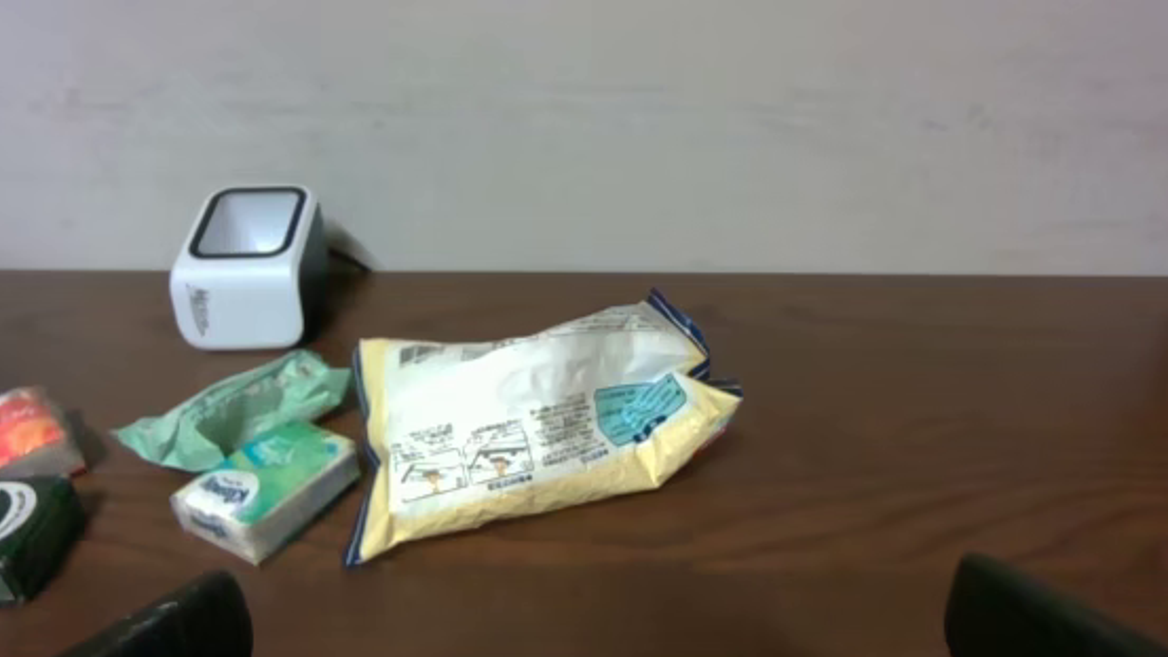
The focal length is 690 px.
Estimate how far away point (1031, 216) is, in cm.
56.8
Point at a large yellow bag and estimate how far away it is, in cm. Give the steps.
Position in the image: (545, 421)
Opposite edges: (369, 449), (709, 363)
Span in the image = √((709 − 369)² + (449 − 363)²) = 351 px
Actual span ≈ 17.9 cm
Depth = focal length × actual span / span in the image = 690 × 17.9 / 351 = 35.2 cm
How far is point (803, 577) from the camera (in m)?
0.308
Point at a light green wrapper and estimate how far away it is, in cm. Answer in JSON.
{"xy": [288, 389], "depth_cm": 39.4}
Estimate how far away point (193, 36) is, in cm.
51.2
